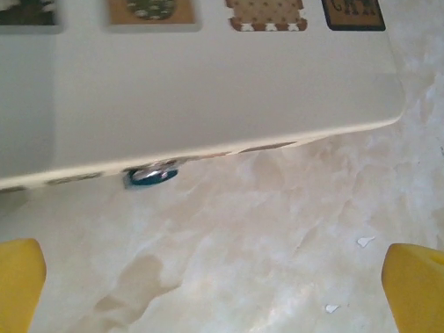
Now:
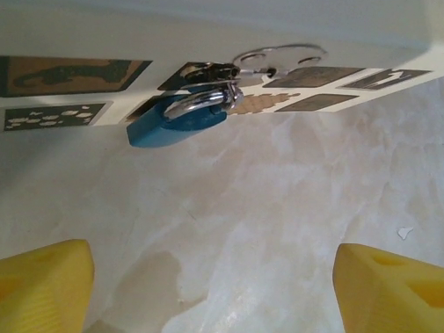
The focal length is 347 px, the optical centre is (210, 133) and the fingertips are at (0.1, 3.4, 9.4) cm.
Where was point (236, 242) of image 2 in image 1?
[204, 249]
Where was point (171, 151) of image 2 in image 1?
[156, 189]
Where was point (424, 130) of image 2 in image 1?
[396, 151]
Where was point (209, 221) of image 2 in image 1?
[184, 235]
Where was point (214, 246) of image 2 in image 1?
[187, 251]
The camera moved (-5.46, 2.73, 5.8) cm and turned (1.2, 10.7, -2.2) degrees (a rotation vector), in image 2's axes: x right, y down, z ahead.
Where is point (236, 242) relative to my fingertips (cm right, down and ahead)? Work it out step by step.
Same point in image 1: (204, 249)
Lens distortion: small
With the camera's turn undone = (204, 249) rotated by (-1.2, -10.7, 2.2) degrees = (133, 258)
Parallax in x = 133 - 236 = -103 px
Pixels from centre = 133 - 210 = -77 px
Depth = (focal length * move right - pixels from centre * move ahead) / parallax = (347 * (-5.46) - (-77) * 5.8) / (-103) = (-1894.62 - (-446.6)) / (-103) = -1448.02 / (-103) = 14.1 cm
Right of the camera = (x - centre x) * depth / focal length = (236 - 210) * 14.1 / 347 = 1.1 cm
Down from the camera = (y - centre y) * depth / focal length = (242 - 133) * 14.1 / 347 = 4.4 cm
Offset = (right, down, depth) - fingertips = (1.1, 4.4, 14.1) - (0.1, 3.4, 9.4) = (1.0, 1.0, 4.7) cm
If I closed now, would that point be between the fingertips? no
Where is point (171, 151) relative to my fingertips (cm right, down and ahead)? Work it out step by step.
Same point in image 1: (156, 189)
Lens distortion: small
With the camera's turn undone = (156, 189) rotated by (-1.2, -10.7, 2.2) degrees = (84, 196)
Parallax in x = 84 - 171 = -87 px
Pixels from centre = 84 - 210 = -126 px
Depth = (focal length * move right - pixels from centre * move ahead) / parallax = (347 * (-5.46) - (-126) * 5.8) / (-87) = (-1894.62 - (-730.8)) / (-87) = -1163.82 / (-87) = 13.4 cm
Right of the camera = (x - centre x) * depth / focal length = (171 - 210) * 13.4 / 347 = -1.5 cm
Down from the camera = (y - centre y) * depth / focal length = (151 - 133) * 13.4 / 347 = 0.7 cm
Offset = (right, down, depth) - fingertips = (-1.5, 0.7, 13.4) - (0.1, 3.4, 9.4) = (-1.6, -2.7, 4.0) cm
If I closed now, would that point be between the fingertips? no
